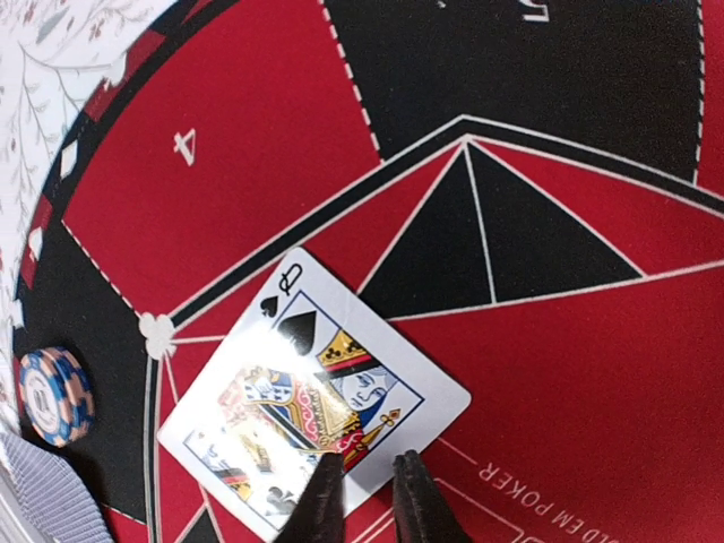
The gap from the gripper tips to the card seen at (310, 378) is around 2.9 centimeters.
